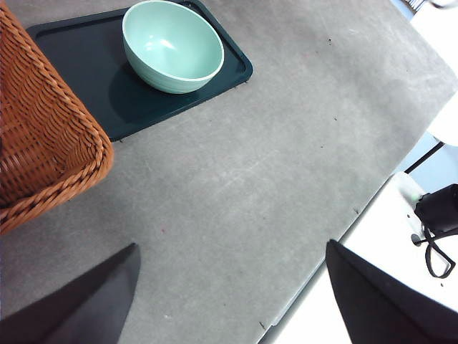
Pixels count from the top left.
[INFO] L/R offset from the gripper to the wicker basket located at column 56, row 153: 17cm left
[INFO] the bowl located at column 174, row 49 forward distance from tips along the approach axis: 36cm
[INFO] offset from gripper axis to the bowl: 8cm left, 7cm up
[INFO] the wicker basket depth (from camera): 31cm
